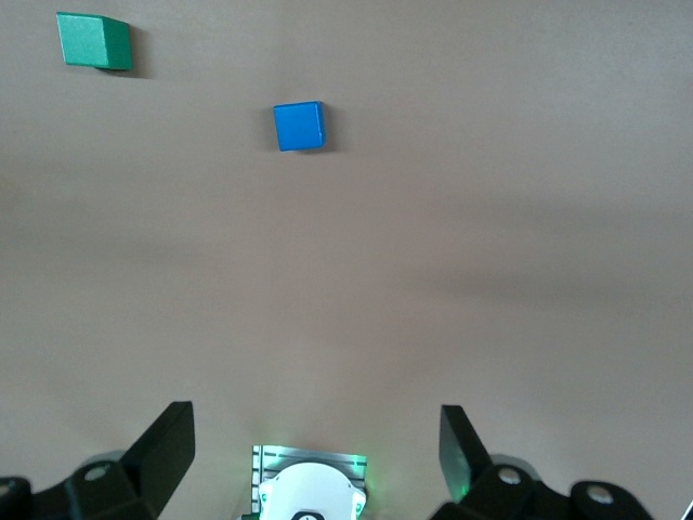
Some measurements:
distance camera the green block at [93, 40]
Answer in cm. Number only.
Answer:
44.0
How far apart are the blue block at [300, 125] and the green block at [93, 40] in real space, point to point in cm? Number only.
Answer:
23.3
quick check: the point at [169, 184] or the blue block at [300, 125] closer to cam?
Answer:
blue block at [300, 125]
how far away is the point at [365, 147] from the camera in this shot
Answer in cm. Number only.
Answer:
52.2
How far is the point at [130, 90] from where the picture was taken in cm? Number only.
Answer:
50.5
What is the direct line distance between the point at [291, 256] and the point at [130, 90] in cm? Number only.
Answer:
28.4
